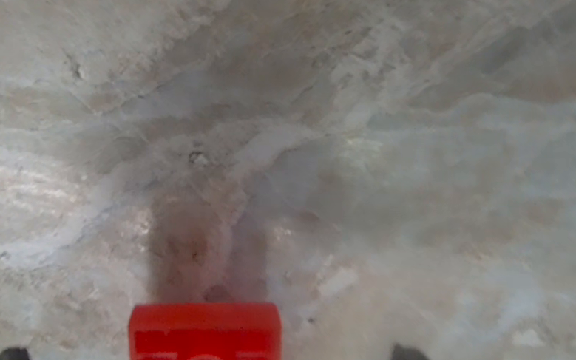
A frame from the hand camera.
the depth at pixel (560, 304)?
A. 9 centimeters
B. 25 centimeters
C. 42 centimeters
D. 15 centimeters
D. 15 centimeters
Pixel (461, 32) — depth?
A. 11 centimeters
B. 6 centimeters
A. 11 centimeters
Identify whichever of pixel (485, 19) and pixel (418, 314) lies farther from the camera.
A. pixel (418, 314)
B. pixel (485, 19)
A. pixel (418, 314)
